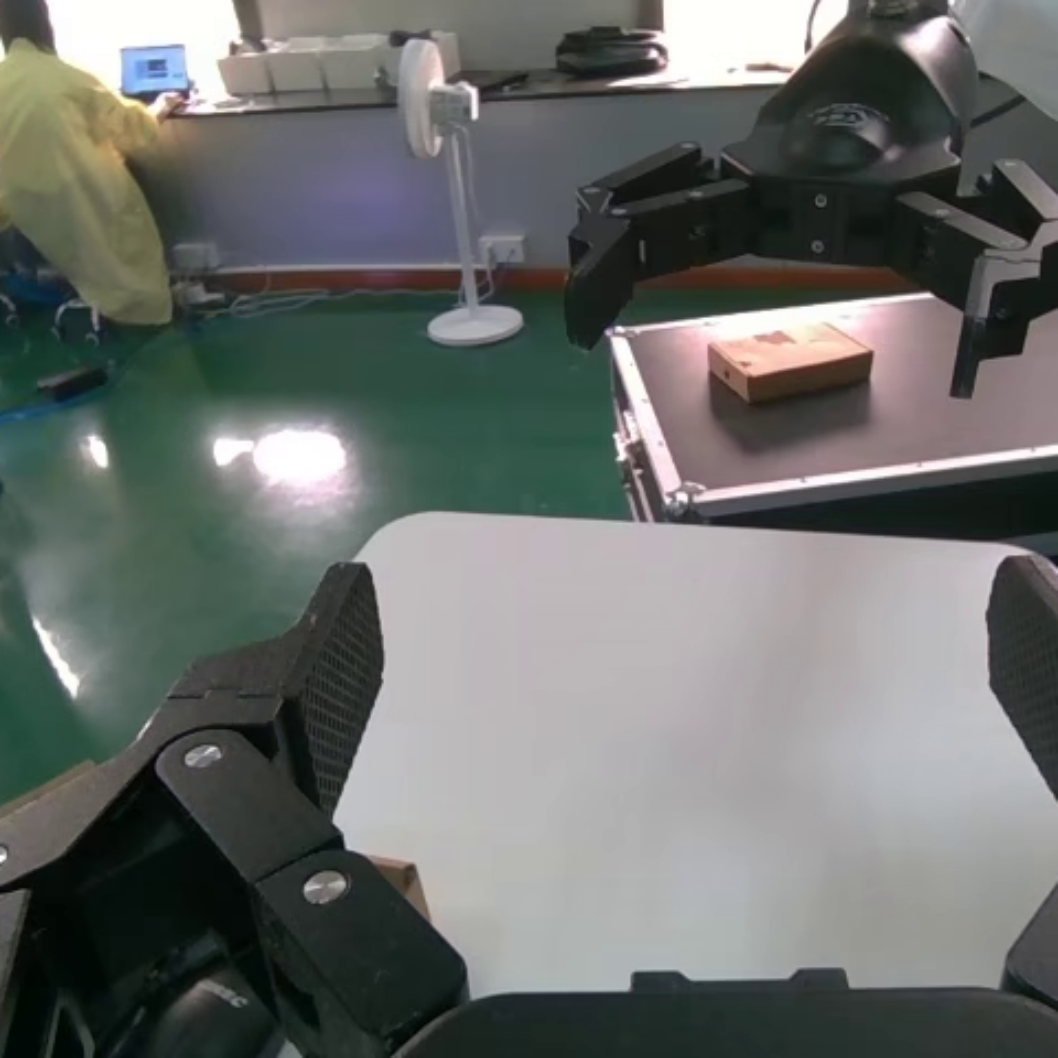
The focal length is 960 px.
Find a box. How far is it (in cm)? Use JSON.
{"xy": [792, 362], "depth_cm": 157.0}
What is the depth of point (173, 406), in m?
2.751
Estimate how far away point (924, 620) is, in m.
0.755
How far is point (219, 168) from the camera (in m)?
3.372
